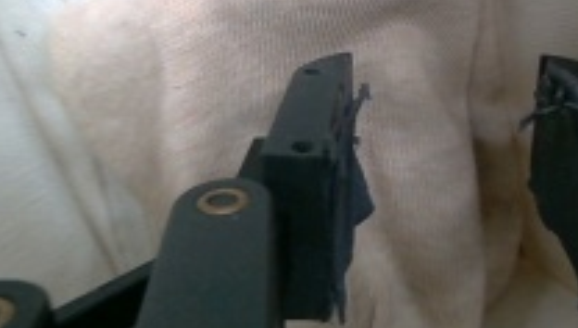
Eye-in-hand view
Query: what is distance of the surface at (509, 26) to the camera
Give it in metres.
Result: roughly 0.104 metres
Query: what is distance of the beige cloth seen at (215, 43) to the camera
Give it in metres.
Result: roughly 0.101 metres
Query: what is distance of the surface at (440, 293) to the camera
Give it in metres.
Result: roughly 0.118 metres
